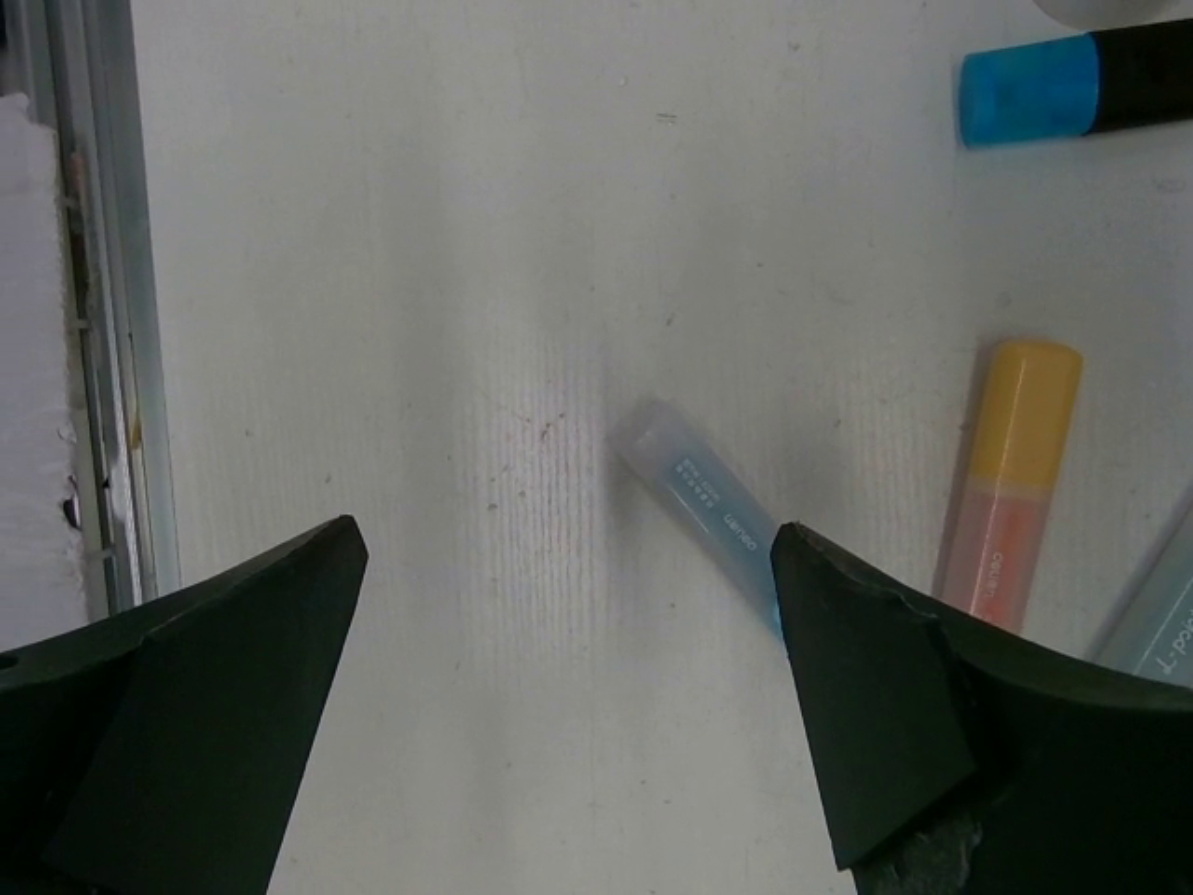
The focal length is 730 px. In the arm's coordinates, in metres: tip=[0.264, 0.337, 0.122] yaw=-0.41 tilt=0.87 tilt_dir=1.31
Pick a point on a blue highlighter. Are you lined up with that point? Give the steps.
Blue highlighter: pixel (660, 446)
Spot straight below the gripper: (632, 498)
Error right in the image ≈ 0.010 m
Error up in the image ≈ 0.019 m
Image right, in the arm's axes = (cos(yaw), sin(yaw)) = (cos(-0.41), sin(-0.41)) = (0.917, -0.399)
Image up, in the arm's axes = (-sin(yaw), cos(yaw)) = (0.399, 0.917)
Move = error right × image right + error up × image up = 0.010 × (0.917, -0.399) + 0.019 × (0.399, 0.917) = (0.017, 0.013) m
Target = tip + move = (0.264, 0.337) + (0.017, 0.013) = (0.281, 0.350) m
Length of the move = √(0.017² + 0.013²) = 0.021 m
Lined up (within 0.02 m)? 0.021 ≥ 0.02, so no
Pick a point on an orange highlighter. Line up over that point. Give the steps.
Orange highlighter: pixel (1033, 377)
Spot straight below the gripper: (632, 498)
Error right in the image ≈ 0.118 m
Error up in the image ≈ 0.039 m
Image right, in the arm's axes = (cos(yaw), sin(yaw)) = (cos(-0.41), sin(-0.41)) = (0.917, -0.399)
Image up, in the arm's axes = (-sin(yaw), cos(yaw)) = (0.399, 0.917)
Move = error right × image right + error up × image up = 0.118 × (0.917, -0.399) + 0.039 × (0.399, 0.917) = (0.124, -0.011) m
Target = tip + move = (0.264, 0.337) + (0.124, -0.011) = (0.388, 0.326) m
Length of the move = √(0.124² + (-0.011)²) = 0.124 m
Lined up before moving (within 0.02 m)? 0.124 ≥ 0.02, so no
